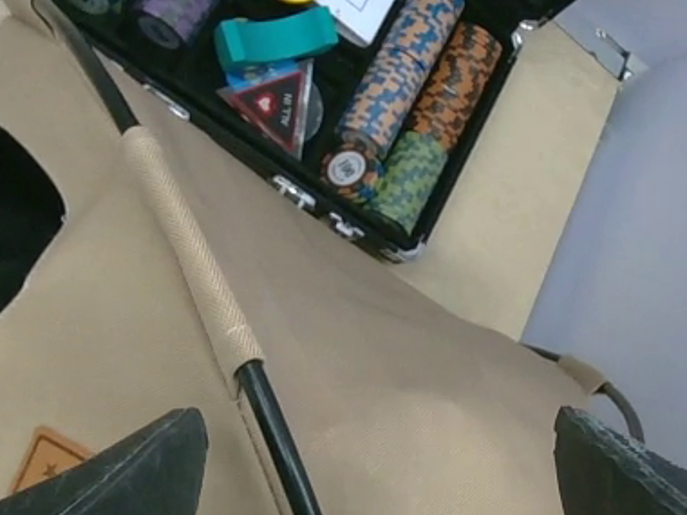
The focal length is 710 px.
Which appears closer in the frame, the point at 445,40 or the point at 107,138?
the point at 107,138

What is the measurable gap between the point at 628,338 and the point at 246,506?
43.2cm

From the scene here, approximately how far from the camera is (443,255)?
56.2 cm

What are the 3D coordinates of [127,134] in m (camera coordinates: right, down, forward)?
(-0.055, -0.031, 0.189)

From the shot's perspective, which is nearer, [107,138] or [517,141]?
[107,138]

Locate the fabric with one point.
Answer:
[479, 380]

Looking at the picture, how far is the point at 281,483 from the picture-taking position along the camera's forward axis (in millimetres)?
153

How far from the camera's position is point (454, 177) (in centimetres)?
52.7

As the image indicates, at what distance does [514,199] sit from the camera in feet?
1.95

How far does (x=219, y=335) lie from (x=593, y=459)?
0.284ft

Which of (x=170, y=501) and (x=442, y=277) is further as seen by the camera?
(x=442, y=277)

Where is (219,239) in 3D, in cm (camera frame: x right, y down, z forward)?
(-3.1, -0.4, 18.6)

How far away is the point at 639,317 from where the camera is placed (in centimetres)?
52.4

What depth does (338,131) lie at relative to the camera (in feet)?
1.65

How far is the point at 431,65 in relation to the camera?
521 millimetres

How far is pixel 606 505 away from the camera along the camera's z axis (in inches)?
4.24

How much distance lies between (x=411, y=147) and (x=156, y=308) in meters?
0.35

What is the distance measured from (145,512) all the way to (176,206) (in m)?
0.09
